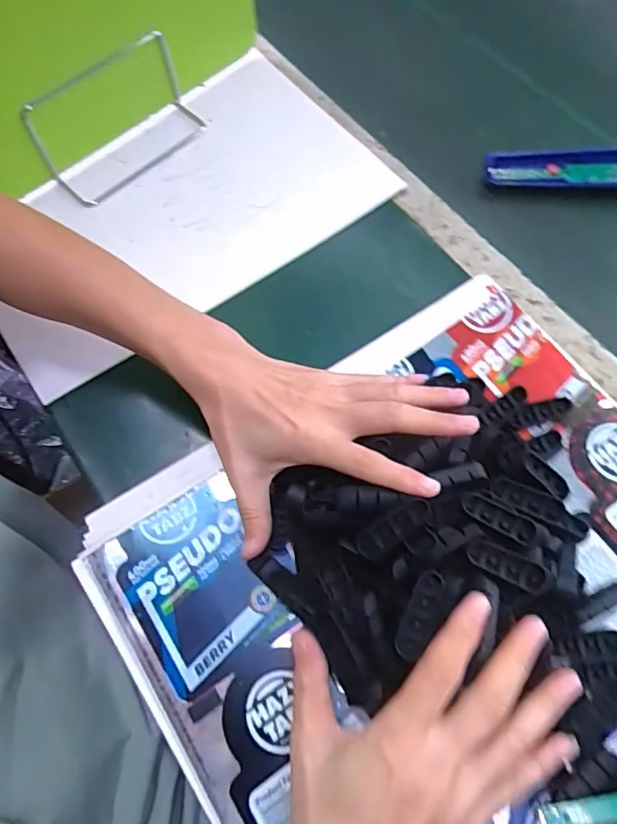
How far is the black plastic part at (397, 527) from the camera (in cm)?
32.4
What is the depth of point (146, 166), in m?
0.47
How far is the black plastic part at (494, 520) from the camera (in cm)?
33.5
